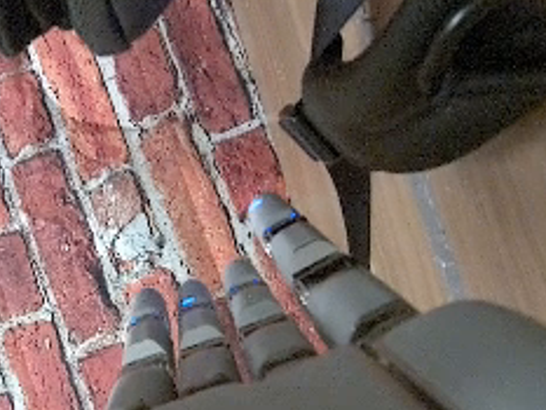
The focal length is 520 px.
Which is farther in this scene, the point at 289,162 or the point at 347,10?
the point at 289,162

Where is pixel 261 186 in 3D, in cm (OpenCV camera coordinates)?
(-1.6, -1.7, 54.9)

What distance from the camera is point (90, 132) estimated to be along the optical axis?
53.7 centimetres

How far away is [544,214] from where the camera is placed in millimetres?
199

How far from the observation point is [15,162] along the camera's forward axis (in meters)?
0.52

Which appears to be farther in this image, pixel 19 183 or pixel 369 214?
pixel 19 183

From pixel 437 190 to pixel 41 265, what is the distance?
39.8 centimetres

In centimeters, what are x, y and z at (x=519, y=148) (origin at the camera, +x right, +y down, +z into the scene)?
(7.6, -1.6, 20.2)

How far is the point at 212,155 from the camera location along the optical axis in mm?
551

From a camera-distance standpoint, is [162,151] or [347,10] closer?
[347,10]

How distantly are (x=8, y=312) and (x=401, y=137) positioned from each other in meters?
0.45

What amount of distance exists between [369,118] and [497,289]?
0.09 meters

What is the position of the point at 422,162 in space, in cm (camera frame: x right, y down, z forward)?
(4.8, -1.2, 20.4)

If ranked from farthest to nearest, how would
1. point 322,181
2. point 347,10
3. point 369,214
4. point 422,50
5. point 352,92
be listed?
point 322,181, point 369,214, point 347,10, point 352,92, point 422,50

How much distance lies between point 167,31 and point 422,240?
382 millimetres

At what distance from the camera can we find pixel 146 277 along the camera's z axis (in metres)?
0.52

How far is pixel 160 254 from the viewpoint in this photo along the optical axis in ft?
1.71

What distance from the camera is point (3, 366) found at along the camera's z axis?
1.589 feet

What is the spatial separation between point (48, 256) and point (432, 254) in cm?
38.0

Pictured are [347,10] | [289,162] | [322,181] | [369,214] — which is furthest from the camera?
[289,162]

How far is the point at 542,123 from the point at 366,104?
51 mm

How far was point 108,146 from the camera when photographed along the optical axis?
53.5 cm

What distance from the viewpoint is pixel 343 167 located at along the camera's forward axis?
13.20 inches
